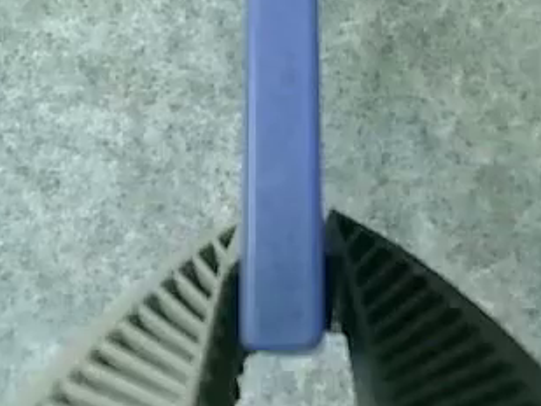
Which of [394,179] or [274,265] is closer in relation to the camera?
[274,265]

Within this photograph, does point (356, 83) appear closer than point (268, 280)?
No

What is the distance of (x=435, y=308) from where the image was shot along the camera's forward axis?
0.345 feet

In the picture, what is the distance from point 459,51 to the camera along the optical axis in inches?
5.42

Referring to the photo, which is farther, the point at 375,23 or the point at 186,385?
the point at 375,23

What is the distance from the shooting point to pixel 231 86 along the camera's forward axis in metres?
0.14

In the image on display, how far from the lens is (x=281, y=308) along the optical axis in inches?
4.18

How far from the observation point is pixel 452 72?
0.14 m

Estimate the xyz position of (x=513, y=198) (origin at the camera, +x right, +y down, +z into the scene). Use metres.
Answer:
(0.044, -0.001, 0.142)

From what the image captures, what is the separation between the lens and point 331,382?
152 mm

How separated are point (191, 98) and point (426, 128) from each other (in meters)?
0.04

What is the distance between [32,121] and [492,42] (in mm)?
84

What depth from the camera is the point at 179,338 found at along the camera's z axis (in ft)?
0.34

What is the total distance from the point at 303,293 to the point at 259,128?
23mm

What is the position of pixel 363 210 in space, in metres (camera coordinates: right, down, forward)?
(0.017, 0.001, 0.145)

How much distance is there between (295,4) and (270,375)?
2.91 inches

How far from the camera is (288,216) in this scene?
0.351 feet

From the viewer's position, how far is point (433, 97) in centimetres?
14.0

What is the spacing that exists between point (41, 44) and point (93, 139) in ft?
0.06

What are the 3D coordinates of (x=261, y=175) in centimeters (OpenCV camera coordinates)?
(-0.1, -0.4, 10.7)
